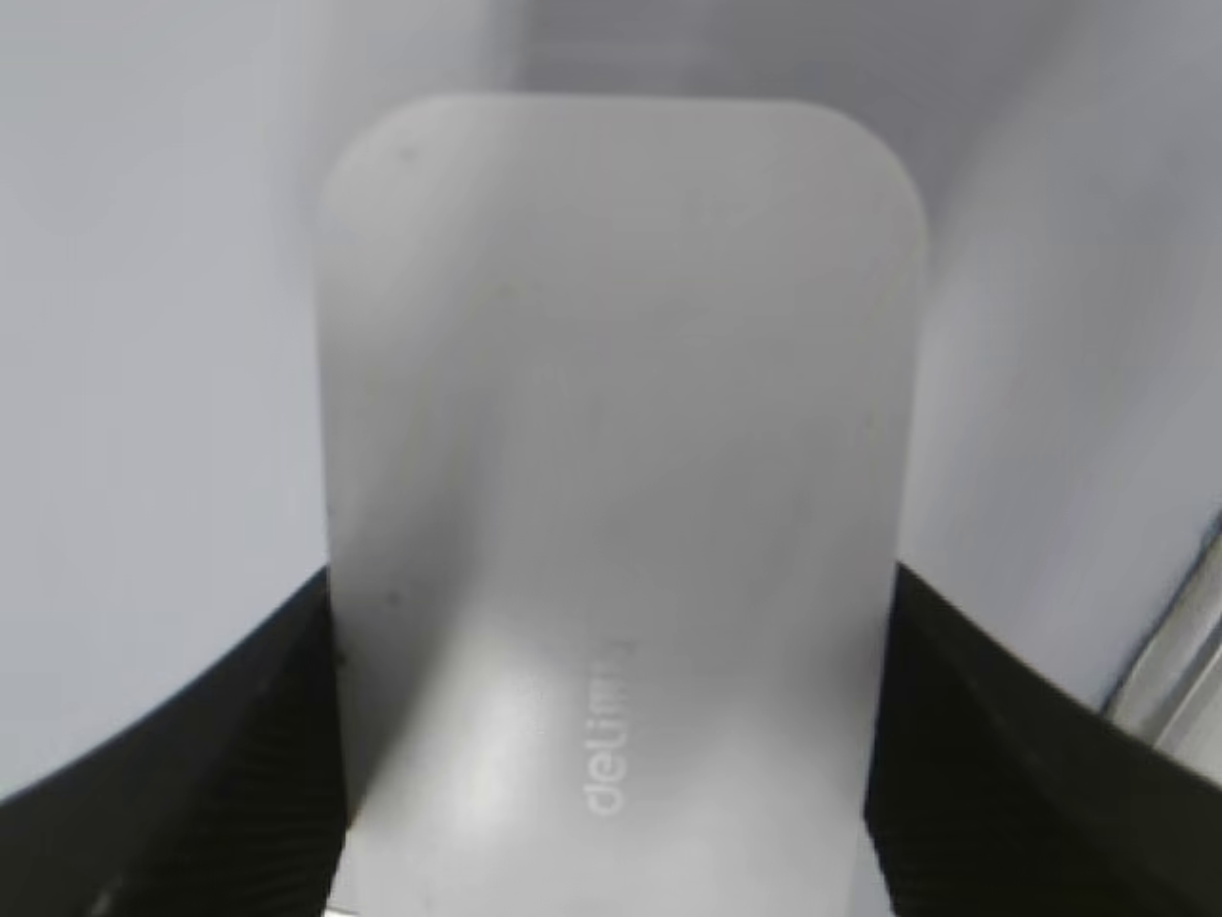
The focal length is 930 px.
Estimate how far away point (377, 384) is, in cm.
9.4
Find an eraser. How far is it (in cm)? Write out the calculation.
Location: (611, 478)
Endpoints: (327, 506), (898, 506)
Apparent size = 898 - 327 = 571 px
Physical size ≈ 5.9 cm
Distance = focal length · physical size / apparent size = 930 · 5.9 / 571 = 9.6 cm
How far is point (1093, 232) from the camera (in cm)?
17.1
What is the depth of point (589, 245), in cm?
9.0
